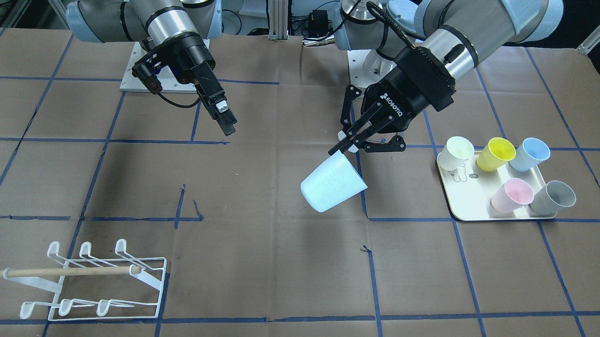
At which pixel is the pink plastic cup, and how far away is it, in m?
(515, 193), 0.878 m
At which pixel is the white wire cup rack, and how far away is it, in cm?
(125, 286), 75.0 cm
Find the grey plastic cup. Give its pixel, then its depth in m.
(548, 200), 0.848 m
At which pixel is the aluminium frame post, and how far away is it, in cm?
(278, 10), 109.2 cm
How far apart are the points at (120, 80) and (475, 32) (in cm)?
103.8
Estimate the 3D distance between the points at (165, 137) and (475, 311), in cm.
93.3
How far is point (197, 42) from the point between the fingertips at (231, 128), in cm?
15.4
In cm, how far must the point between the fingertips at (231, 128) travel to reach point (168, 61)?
15.5
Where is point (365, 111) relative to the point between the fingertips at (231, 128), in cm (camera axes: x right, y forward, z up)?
21.9, -11.6, 1.0
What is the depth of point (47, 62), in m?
1.093
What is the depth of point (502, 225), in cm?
87.3
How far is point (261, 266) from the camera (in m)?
0.792
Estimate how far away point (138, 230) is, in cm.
82.1
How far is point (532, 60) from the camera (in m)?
1.216
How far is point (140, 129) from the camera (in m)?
0.974
